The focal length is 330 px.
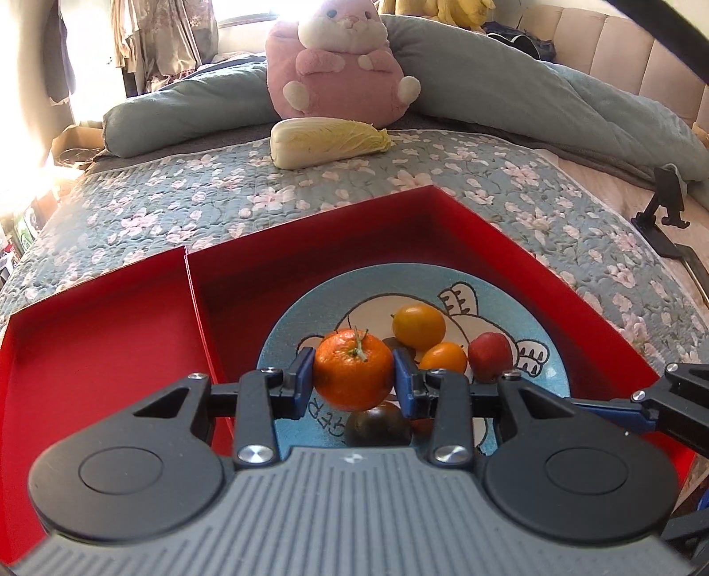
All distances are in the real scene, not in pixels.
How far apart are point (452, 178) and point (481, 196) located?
0.198 feet

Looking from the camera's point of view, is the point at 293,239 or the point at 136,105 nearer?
the point at 293,239

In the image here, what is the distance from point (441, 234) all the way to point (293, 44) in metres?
0.557

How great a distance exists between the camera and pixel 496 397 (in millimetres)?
92

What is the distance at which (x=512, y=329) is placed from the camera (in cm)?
22.9

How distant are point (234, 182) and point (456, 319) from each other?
15.18 inches

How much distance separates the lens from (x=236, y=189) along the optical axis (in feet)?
1.482

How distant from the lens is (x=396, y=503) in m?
0.046

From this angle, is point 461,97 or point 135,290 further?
point 461,97

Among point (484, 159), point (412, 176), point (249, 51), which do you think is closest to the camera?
point (412, 176)

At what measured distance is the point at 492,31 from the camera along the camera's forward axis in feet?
4.207

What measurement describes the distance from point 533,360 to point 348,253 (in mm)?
180

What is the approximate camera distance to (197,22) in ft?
4.957

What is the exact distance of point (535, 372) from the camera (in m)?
0.203

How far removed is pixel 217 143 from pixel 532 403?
0.720m

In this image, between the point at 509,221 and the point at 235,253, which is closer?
the point at 235,253

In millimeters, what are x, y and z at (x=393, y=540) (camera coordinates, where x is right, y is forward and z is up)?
(6, 39, -40)

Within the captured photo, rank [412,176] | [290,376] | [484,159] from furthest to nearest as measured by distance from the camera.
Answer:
[484,159], [412,176], [290,376]

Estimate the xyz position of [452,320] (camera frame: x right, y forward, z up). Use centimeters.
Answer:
(7.6, 25.3, -3.2)

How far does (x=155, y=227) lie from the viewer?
38.0 centimetres

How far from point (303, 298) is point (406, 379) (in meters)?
0.134

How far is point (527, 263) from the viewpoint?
0.231 m

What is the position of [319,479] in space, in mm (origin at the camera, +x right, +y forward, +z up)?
(-6, 52, -36)
